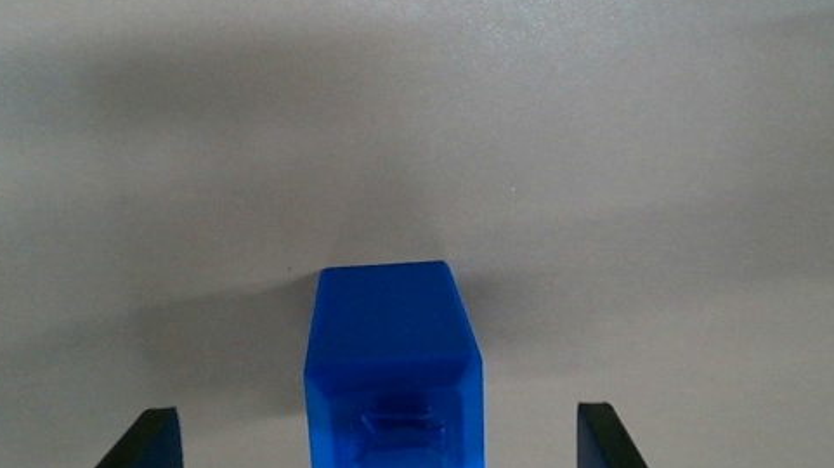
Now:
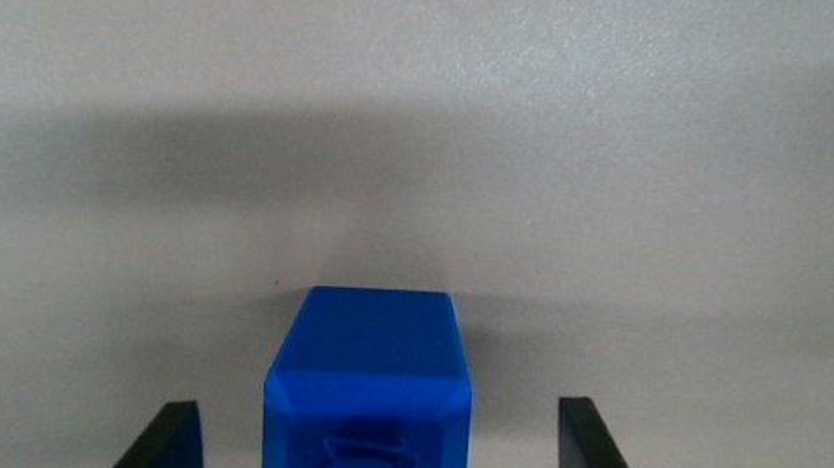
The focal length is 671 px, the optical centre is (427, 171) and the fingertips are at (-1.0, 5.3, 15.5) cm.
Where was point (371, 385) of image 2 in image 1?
[396, 366]
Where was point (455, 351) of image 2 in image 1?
[462, 324]
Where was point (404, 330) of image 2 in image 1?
[414, 306]
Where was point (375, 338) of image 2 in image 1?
[390, 319]
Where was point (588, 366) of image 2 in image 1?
[578, 308]
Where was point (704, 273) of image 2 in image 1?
[674, 217]
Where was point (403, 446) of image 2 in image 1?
[429, 413]
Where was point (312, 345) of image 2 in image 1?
[336, 337]
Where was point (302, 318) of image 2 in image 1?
[320, 309]
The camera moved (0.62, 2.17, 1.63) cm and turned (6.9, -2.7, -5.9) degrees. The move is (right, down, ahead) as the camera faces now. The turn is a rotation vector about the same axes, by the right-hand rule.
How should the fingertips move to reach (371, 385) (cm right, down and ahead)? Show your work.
In image 1: (396, 366)
Lens distortion: small
Corrected for the turn = (396, 366) rotated by (-6.9, 2.7, 5.9) degrees = (402, 454)
Parallax in y = 454 - 385 = 69 px
Pixels from centre = 454 - 171 = 283 px
Depth = (focal length * move down - pixels from centre * move ahead) / parallax = (671 * 2.17 - 283 * 1.63) / 69 = (1456.07 - 461.29) / 69 = 994.78 / 69 = 14.4 cm
Right of the camera = (x - centre x) * depth / focal length = (371 - 427) * 14.4 / 671 = -1.2 cm
Down from the camera = (y - centre y) * depth / focal length = (385 - 171) * 14.4 / 671 = 4.6 cm
From the fingertips = (right, down, depth) - fingertips = (-1.2, 4.6, 14.4) - (-1.0, 5.3, 15.5) = (-0.2, -0.7, -1.1) cm
Is that point where the fingertips would close? yes
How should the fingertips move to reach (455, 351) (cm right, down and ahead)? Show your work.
In image 1: (462, 324)
Lens distortion: small
Corrected for the turn = (462, 324) rotated by (-6.9, 2.7, 5.9) degrees = (475, 417)
Parallax in y = 417 - 351 = 66 px
Pixels from centre = 417 - 171 = 246 px
Depth = (focal length * move down - pixels from centre * move ahead) / parallax = (671 * 2.17 - 246 * 1.63) / 66 = (1456.07 - 400.98) / 66 = 1055.09 / 66 = 16.0 cm
Right of the camera = (x - centre x) * depth / focal length = (455 - 427) * 16.0 / 671 = 0.7 cm
Down from the camera = (y - centre y) * depth / focal length = (351 - 171) * 16.0 / 671 = 4.3 cm
From the fingertips = (right, down, depth) - fingertips = (0.7, 4.3, 16.0) - (-1.0, 5.3, 15.5) = (1.7, -1.0, 0.5) cm
Is that point where the fingertips would close? maybe
